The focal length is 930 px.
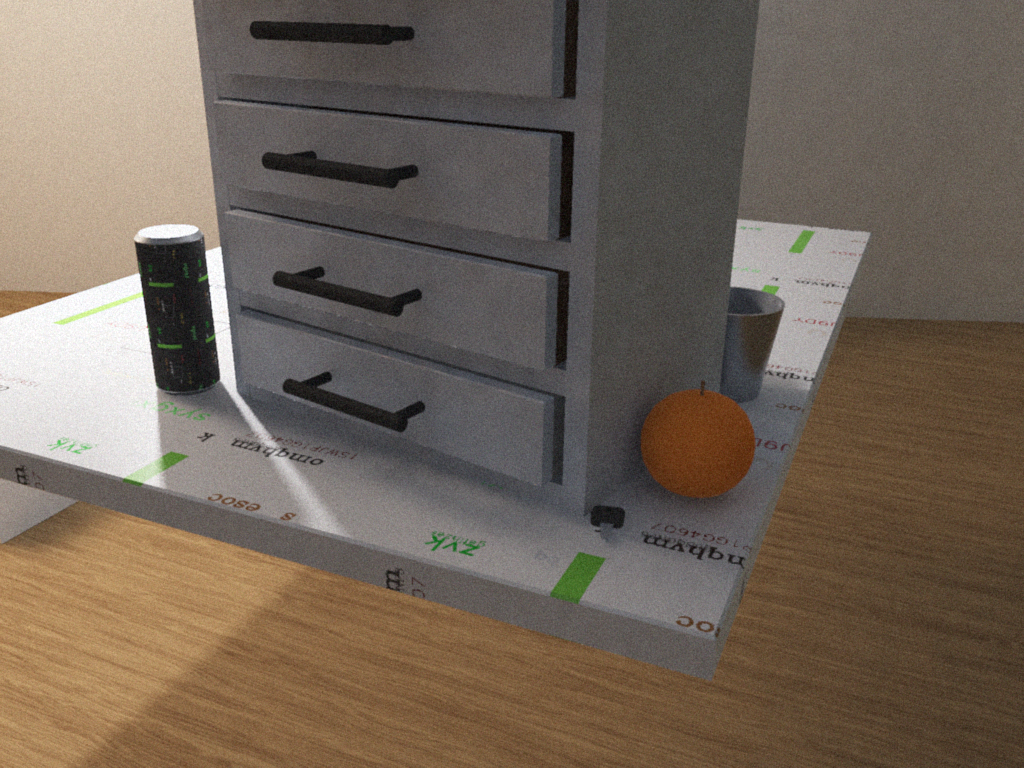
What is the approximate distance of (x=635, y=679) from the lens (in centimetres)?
140.9

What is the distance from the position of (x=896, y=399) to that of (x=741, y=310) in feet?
5.945

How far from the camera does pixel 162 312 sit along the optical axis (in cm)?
74.2

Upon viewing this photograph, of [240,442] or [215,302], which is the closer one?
[240,442]

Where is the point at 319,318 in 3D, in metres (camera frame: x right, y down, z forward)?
(-0.144, -0.049, 0.692)

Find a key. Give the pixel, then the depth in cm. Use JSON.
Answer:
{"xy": [607, 520], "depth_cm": 58.7}

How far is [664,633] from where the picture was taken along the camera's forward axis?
498mm

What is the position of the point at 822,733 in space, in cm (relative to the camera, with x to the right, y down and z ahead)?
(43.8, 49.3, 130.8)

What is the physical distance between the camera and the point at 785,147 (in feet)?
9.412

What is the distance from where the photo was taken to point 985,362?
8.791ft

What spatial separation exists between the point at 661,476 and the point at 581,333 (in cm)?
11.8

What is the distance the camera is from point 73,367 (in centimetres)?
83.1

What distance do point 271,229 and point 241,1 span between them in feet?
0.504

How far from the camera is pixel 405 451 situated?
26.78 inches

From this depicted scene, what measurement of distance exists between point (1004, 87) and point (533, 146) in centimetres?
277.2

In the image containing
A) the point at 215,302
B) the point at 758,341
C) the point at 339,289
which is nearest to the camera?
the point at 339,289

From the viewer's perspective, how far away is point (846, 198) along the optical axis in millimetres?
2914

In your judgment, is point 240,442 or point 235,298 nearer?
point 240,442
